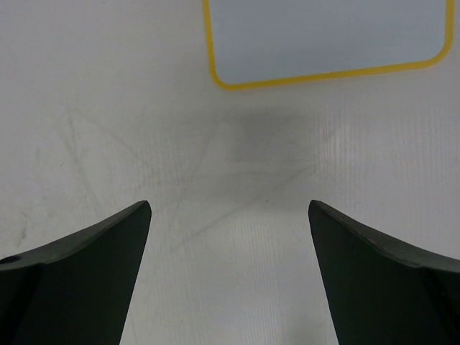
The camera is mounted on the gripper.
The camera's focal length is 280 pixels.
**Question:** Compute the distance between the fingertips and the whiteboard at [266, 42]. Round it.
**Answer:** 0.19m

